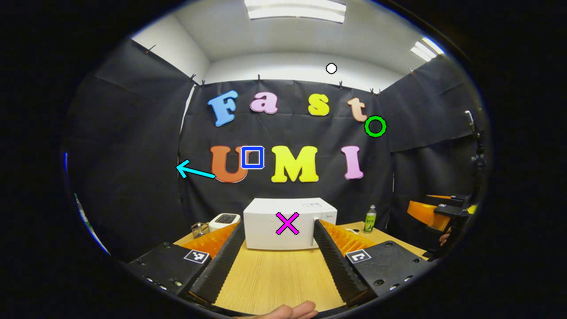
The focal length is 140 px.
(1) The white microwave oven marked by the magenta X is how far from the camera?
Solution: approximately 52.1 centimetres
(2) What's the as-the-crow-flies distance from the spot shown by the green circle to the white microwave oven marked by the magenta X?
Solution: approximately 115.5 centimetres
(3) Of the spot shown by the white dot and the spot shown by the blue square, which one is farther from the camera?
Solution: the spot shown by the white dot
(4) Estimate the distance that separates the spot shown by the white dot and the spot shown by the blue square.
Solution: approximately 151.5 centimetres
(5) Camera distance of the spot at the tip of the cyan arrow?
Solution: approximately 84.4 centimetres
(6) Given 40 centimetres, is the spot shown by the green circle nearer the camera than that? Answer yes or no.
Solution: no
